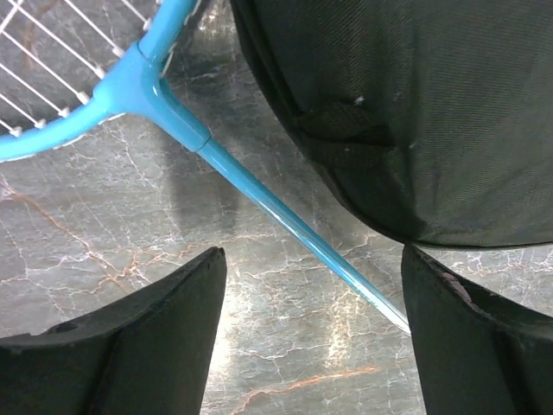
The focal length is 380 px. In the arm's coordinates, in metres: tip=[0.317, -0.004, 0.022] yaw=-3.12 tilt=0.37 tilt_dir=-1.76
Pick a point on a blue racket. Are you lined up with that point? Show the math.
Blue racket: at (4, 127)
Spot straight below the gripper: (310, 247)
Gap right in the picture: about -0.102 m
Gap up in the picture: about 0.053 m
Picture right, in the arm's axes = (cos(yaw), sin(yaw)) = (cos(-3.12), sin(-3.12)) = (-1.000, -0.022)
Picture up, in the arm's axes = (-sin(yaw), cos(yaw)) = (0.022, -1.000)
Move = gap right * picture right + gap up * picture up = -0.102 * (-1.000, -0.022) + 0.053 * (0.022, -1.000) = (0.103, -0.051) m
Target = tip + move = (0.317, -0.004) + (0.103, -0.051) = (0.420, -0.055) m
Distance to move = sqrt(0.103^2 + (-0.051)^2) = 0.115 m
Lined up (within 0.02 m)? 0.115 >= 0.02, so no
